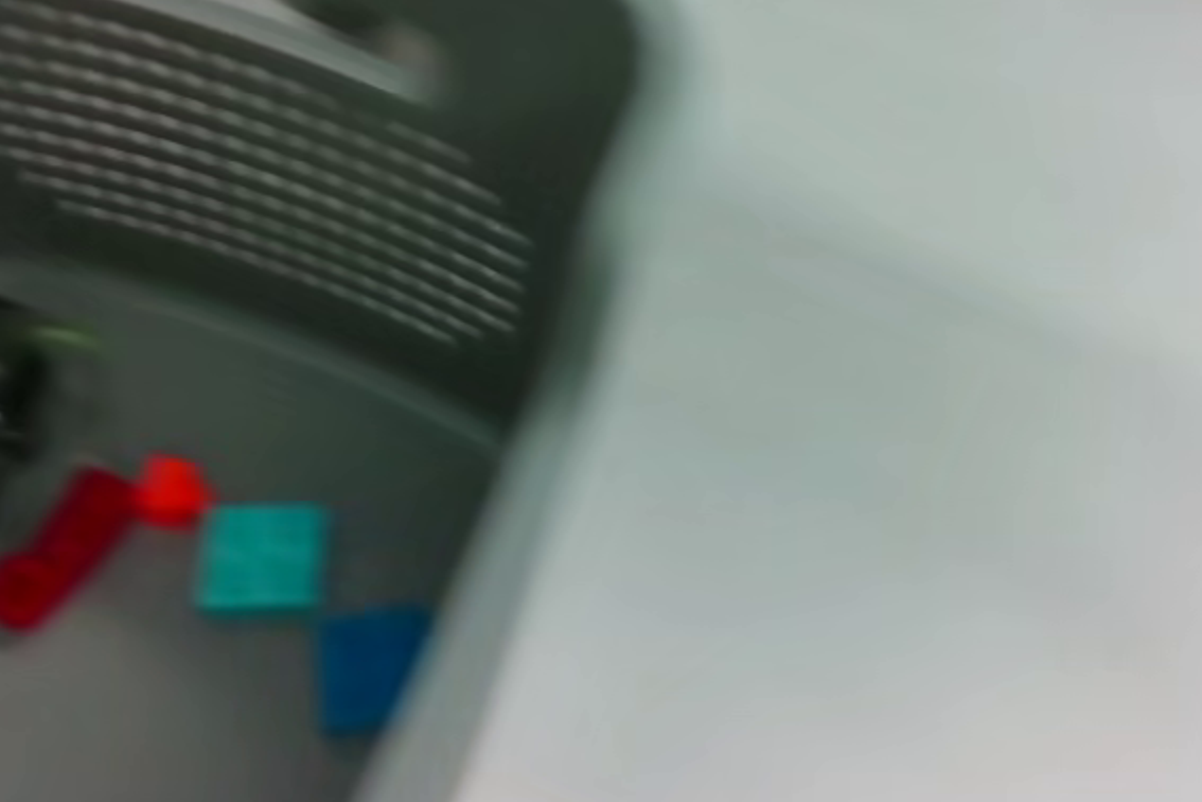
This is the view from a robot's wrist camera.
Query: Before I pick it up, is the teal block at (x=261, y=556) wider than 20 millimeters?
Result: Yes.
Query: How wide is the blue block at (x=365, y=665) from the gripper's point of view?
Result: 25 millimeters.
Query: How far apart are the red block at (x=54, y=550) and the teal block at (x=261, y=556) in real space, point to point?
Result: 57 millimeters.
